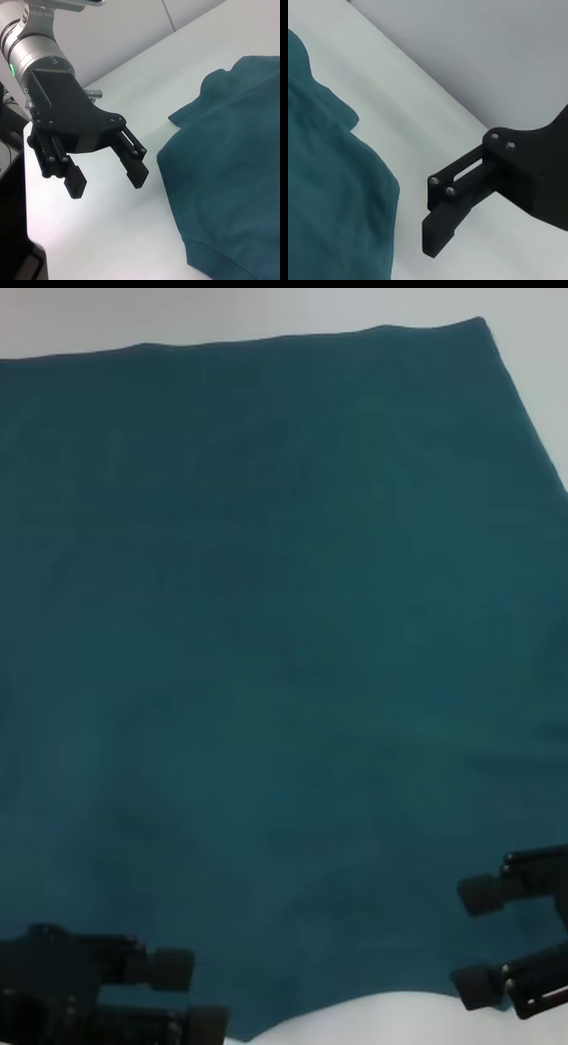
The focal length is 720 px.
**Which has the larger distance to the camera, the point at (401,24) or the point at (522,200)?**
The point at (401,24)

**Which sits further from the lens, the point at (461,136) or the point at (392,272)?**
The point at (461,136)

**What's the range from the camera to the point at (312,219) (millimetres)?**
410 millimeters

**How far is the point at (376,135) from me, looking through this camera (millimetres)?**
576 millimeters

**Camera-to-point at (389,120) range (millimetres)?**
617 millimeters

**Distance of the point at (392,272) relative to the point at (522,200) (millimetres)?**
125 millimeters

